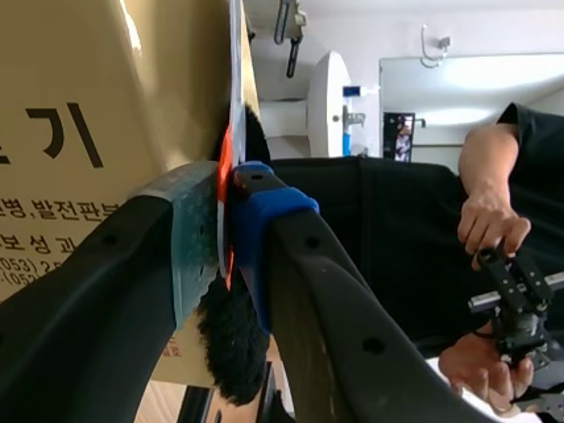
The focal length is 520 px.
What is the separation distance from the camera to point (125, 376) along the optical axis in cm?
8.4

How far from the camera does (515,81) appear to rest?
231.5 centimetres

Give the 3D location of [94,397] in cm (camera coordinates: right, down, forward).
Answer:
(-2.6, 2.5, 7.2)

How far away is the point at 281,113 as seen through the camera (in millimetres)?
2247

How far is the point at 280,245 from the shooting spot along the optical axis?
94mm

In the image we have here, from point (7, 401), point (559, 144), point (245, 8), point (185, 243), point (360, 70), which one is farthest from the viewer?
point (360, 70)

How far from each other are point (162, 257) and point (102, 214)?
0.06m

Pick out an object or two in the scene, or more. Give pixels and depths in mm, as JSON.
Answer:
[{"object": "box", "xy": [4, 92], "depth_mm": 120}, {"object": "fur", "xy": [233, 349], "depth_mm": 178}]

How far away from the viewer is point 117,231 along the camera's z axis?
0.284 ft

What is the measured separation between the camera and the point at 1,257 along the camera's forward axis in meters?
0.17

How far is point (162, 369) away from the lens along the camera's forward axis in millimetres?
202

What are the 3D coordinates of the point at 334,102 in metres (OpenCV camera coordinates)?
(0.218, -0.461, 2.144)

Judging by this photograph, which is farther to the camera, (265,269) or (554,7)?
(554,7)

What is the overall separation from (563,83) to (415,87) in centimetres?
64.8

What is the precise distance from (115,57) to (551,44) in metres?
2.40

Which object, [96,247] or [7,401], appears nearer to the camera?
[7,401]

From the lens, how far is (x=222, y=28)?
0.17m

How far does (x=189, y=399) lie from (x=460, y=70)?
7.248 ft
